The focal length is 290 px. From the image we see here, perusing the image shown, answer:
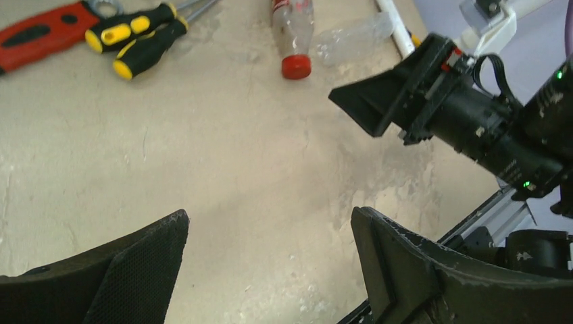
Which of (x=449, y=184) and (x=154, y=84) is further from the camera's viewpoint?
(x=449, y=184)

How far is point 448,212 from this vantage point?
51.3 centimetres

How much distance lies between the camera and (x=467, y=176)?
1.881ft

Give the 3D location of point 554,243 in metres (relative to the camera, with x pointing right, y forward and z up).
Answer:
(0.338, 0.369, -0.103)

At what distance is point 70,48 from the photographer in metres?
0.287

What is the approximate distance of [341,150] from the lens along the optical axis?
42.9 cm

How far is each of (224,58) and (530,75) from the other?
1.980ft

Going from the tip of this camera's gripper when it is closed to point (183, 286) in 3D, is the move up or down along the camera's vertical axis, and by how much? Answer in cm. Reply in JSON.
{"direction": "down", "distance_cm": 9.5}

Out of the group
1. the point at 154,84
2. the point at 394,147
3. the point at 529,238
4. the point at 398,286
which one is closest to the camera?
the point at 398,286

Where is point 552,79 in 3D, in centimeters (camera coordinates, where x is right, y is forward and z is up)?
(18.5, 20.4, 5.9)

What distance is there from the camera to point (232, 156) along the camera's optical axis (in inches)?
13.49

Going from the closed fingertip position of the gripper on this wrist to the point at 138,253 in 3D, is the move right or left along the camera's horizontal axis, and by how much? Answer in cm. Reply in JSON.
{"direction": "left", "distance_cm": 4.1}

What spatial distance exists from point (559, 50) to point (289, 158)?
22.13 inches

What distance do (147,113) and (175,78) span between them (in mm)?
54

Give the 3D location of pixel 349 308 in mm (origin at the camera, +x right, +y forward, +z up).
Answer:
(74, 364, -183)

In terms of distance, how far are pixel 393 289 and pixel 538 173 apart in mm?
227

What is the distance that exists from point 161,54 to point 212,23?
9.6 centimetres

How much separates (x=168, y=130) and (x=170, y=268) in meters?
0.226

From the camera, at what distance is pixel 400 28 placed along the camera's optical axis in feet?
1.811

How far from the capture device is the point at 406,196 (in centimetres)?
47.1

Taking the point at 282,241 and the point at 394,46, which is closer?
the point at 282,241

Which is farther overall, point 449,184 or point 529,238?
point 449,184

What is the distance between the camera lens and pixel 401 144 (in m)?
0.500

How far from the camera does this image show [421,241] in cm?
9.8

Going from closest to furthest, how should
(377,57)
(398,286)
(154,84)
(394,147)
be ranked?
1. (398,286)
2. (154,84)
3. (394,147)
4. (377,57)

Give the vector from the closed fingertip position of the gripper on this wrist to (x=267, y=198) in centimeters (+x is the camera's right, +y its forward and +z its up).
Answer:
(-1.9, 20.2, -1.7)

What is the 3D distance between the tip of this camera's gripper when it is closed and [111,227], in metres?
0.199
